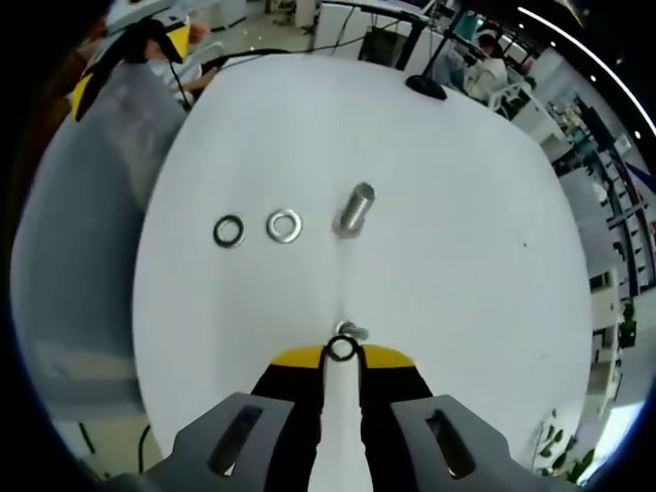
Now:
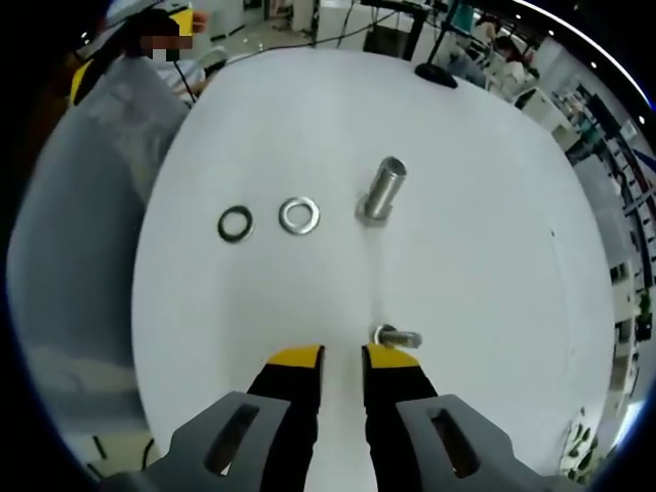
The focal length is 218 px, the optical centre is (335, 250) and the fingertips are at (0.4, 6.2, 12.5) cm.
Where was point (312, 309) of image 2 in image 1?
[292, 309]
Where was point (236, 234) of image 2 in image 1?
[229, 240]
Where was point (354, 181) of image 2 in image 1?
[333, 196]
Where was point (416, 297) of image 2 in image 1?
[381, 301]
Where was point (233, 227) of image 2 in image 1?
[227, 234]
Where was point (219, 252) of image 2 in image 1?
[214, 257]
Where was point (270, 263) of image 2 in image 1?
[258, 268]
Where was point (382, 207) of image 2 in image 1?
[356, 221]
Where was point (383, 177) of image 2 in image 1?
[355, 200]
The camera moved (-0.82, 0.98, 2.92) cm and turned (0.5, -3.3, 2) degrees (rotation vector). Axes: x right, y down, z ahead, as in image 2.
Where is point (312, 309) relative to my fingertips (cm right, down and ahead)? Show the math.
In image 1: (292, 309)
Lens distortion: small
Without the rotation = (292, 309) rotated by (-0.5, 3.3, -2) degrees = (307, 312)
Shift in x = 307 - 312 = -5 px, too small to triangulate
Depth ≈ 16.2 cm
Right of the camera = (x - centre x) × depth / focal length = (312 - 335) × 16.2 / 218 = -1.7 cm
Down from the camera = (y - centre y) × depth / focal length = (309 - 250) × 16.2 / 218 = 4.4 cm
Offset = (right, down, depth) - fingertips = (-1.7, 4.4, 16.2) - (0.4, 6.2, 12.5) = (-2.1, -1.8, 3.7) cm
Between the fingers? no
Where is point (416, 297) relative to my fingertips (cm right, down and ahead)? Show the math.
In image 1: (381, 301)
Lens distortion: too large to triangulate
Depth ≈ 17.3 cm
Right of the camera ≈ 6.9 cm
Down from the camera ≈ 4.0 cm
Offset = (right, down, depth) - fingertips = (6.9, 4.0, 17.3) - (0.4, 6.2, 12.5) = (6.5, -2.2, 4.8) cm
Between the fingers? no
